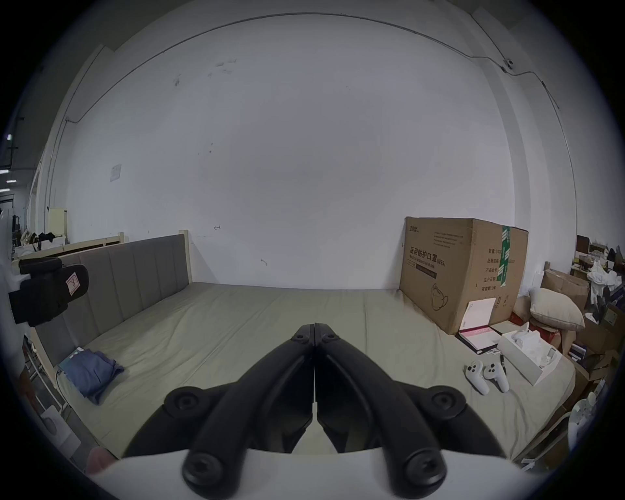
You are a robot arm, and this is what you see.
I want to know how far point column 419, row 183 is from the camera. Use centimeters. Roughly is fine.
~108 cm
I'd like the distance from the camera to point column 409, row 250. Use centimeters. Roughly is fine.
~109 cm
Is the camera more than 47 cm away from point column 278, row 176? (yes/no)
yes
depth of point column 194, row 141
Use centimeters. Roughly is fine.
~104 cm
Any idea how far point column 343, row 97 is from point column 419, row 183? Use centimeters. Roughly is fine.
~80 cm
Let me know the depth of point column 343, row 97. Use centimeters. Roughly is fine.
~98 cm
